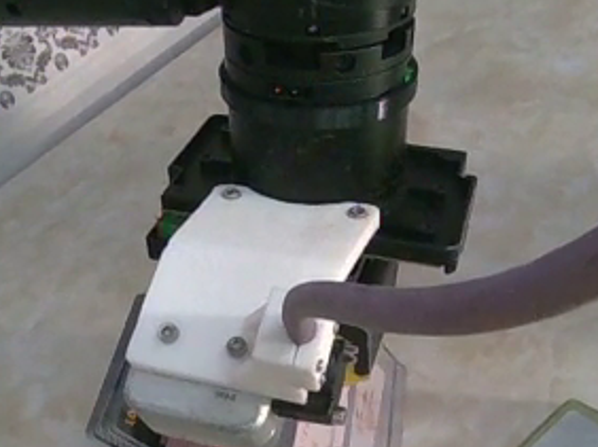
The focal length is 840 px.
Comparing pixel x=467, y=130 with pixel x=363, y=1, the object at greater depth is pixel x=467, y=130.
Relative to the camera, pixel x=391, y=308 sits at a depth of 12.7 centimetres.
Pixel x=471, y=412 has a depth from the camera of 39.8 centimetres.
In this image, the depth of pixel x=20, y=70 is roughly 68.5 centimetres.
The range from the camera to pixel x=5, y=155 is 69.2 centimetres.
